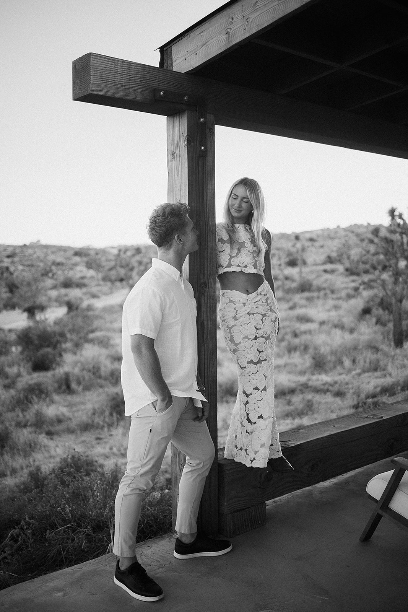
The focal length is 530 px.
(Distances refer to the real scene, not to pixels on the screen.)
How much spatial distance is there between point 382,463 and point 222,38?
3323mm

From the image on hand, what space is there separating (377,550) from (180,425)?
51.2 inches

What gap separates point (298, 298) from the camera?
11.1 metres

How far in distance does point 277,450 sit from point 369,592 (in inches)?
36.5

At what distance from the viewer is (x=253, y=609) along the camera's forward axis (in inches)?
91.4

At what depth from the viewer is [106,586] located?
8.22 feet

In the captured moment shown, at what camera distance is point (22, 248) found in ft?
28.5

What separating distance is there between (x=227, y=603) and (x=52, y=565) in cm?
131

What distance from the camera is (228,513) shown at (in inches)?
118

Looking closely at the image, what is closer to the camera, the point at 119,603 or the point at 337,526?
the point at 119,603

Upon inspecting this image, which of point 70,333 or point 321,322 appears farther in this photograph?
point 321,322

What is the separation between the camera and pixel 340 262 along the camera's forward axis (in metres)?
11.5

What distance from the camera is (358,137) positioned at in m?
3.96

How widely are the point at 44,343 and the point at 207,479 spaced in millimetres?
6611

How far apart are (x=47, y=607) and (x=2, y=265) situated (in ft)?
23.1

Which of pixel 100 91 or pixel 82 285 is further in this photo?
pixel 82 285

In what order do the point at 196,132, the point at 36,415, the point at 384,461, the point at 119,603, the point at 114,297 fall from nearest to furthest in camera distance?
the point at 119,603 < the point at 196,132 < the point at 384,461 < the point at 36,415 < the point at 114,297

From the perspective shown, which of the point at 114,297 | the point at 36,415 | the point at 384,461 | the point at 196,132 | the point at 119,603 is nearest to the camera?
the point at 119,603

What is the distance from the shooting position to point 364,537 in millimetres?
2955

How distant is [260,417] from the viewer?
305 centimetres

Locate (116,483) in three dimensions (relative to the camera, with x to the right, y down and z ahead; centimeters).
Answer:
(-82, 166, 499)

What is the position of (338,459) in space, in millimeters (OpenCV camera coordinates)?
(926, 1053, 3660)

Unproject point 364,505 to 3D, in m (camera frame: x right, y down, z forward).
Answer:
(1.04, 1.30, 3.47)
